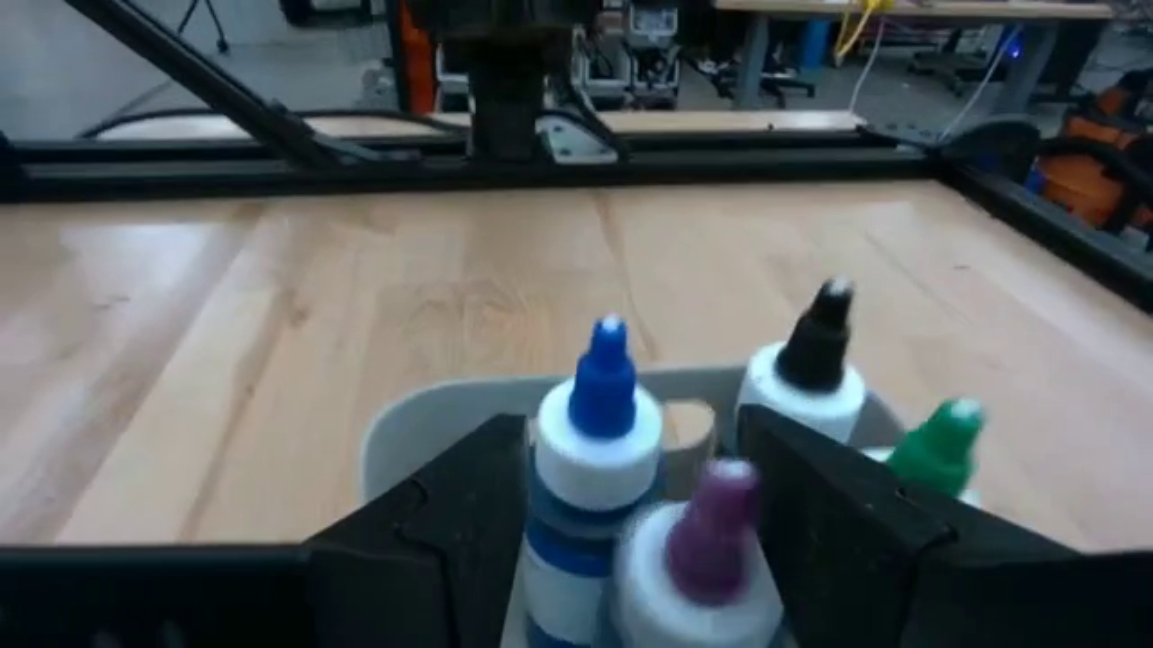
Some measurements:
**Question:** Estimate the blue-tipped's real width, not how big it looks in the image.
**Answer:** Maybe 1.2 centimeters.

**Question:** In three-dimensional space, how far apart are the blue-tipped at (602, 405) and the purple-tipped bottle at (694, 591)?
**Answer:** It's about 3.7 centimeters.

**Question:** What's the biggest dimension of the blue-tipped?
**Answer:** around 2.4 centimeters

